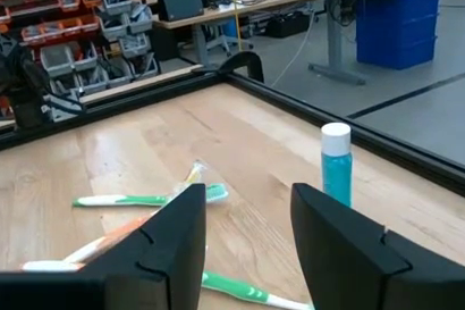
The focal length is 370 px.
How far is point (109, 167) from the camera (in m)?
0.496
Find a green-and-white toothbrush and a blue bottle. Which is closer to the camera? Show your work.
Green-and-white toothbrush: pixel (217, 194), depth ~ 37.4 cm
Blue bottle: pixel (336, 131), depth ~ 29.4 cm
Compare the depths: 29.4 < 37.4
Answer: blue bottle
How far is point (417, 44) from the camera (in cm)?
300.4
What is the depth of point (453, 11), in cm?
449.1
